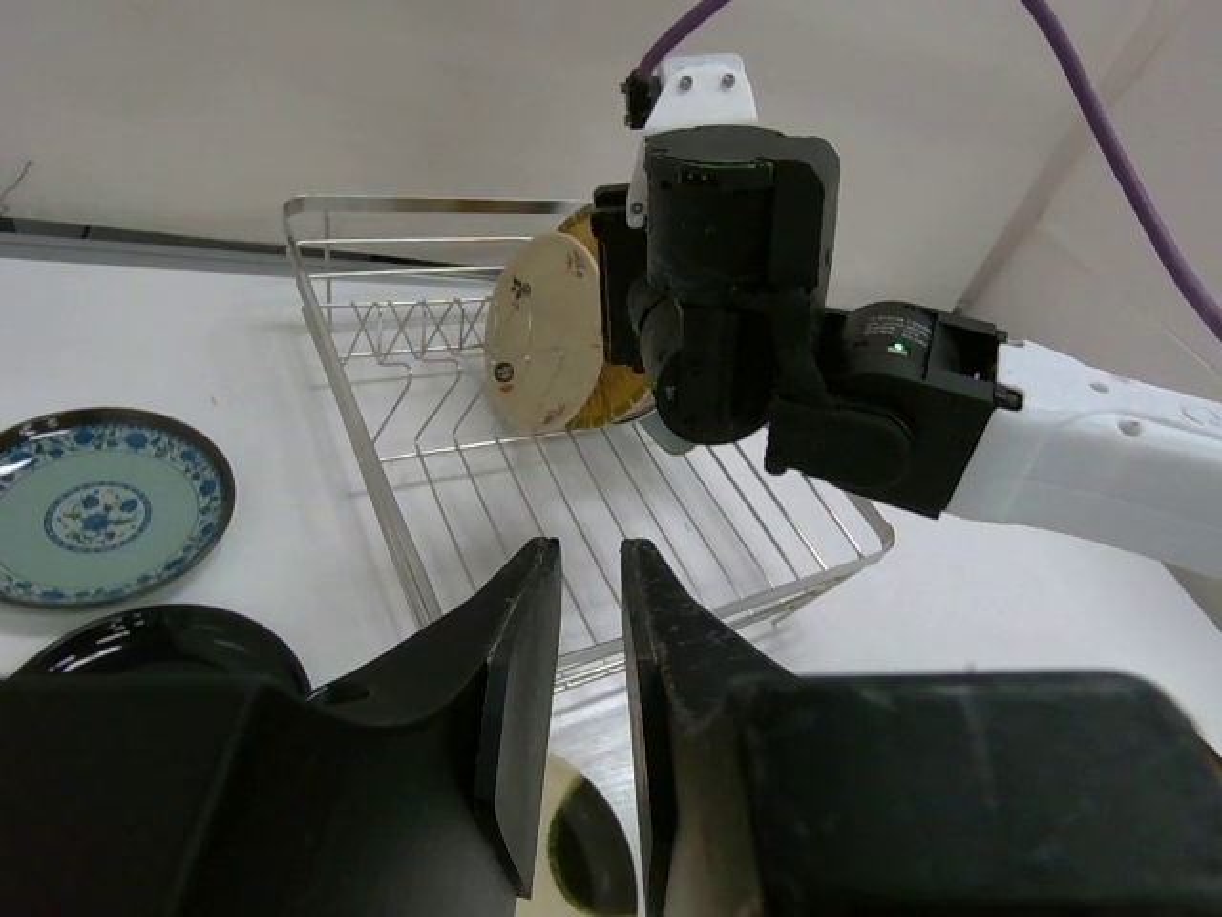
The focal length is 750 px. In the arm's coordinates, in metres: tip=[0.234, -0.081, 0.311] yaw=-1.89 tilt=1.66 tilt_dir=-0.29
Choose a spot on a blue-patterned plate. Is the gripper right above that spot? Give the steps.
Blue-patterned plate: at (117, 495)
Going straight down, the gripper lands: below the picture
Error right in the picture ≈ -0.225 m
Error up in the picture ≈ 0.215 m
Picture right, in the arm's axes = (cos(yaw), sin(yaw)) = (cos(-1.89), sin(-1.89)) = (-0.314, -0.949)
Picture up, in the arm's axes = (-sin(yaw), cos(yaw)) = (0.949, -0.314)
Move = error right × picture right + error up × picture up = -0.225 × (-0.314, -0.949) + 0.215 × (0.949, -0.314) = (0.275, 0.146) m
Goal = tip + move = (0.234, -0.081) + (0.275, 0.146) = (0.509, 0.065) m
Distance to move = √(0.275² + 0.146²) = 0.311 m
Lined up (within 0.02 m)? 0.311 ≥ 0.02, so no
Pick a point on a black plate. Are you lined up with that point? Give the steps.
Black plate: at (159, 639)
Going straight down, the gripper lands: below the picture
Error right in the picture ≈ -0.162 m
Error up in the picture ≈ 0.120 m
Picture right, in the arm's axes = (cos(yaw), sin(yaw)) = (cos(-1.89), sin(-1.89)) = (-0.314, -0.949)
Picture up, in the arm's axes = (-sin(yaw), cos(yaw)) = (0.949, -0.314)
Move = error right × picture right + error up × picture up = -0.162 × (-0.314, -0.949) + 0.120 × (0.949, -0.314) = (0.165, 0.116) m
Goal = tip + move = (0.234, -0.081) + (0.165, 0.116) = (0.399, 0.035) m
Distance to move = √(0.165² + 0.116²) = 0.202 m
Lined up (within 0.02 m)? 0.202 ≥ 0.02, so no
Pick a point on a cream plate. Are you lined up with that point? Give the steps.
Cream plate: at (545, 316)
Going straight down, the gripper lands: below the picture
Error right in the picture ≈ 0.015 m
Error up in the picture ≈ 0.392 m
Picture right, in the arm's axes = (cos(yaw), sin(yaw)) = (cos(-1.89), sin(-1.89)) = (-0.314, -0.949)
Picture up, in the arm's axes = (-sin(yaw), cos(yaw)) = (0.949, -0.314)
Move = error right × picture right + error up × picture up = 0.015 × (-0.314, -0.949) + 0.392 × (0.949, -0.314) = (0.367, -0.137) m
Goal = tip + move = (0.234, -0.081) + (0.367, -0.137) = (0.601, -0.218) m
Distance to move = √(0.367² + (-0.137)²) = 0.392 m
Lined up (within 0.02 m)? 0.392 ≥ 0.02, so no
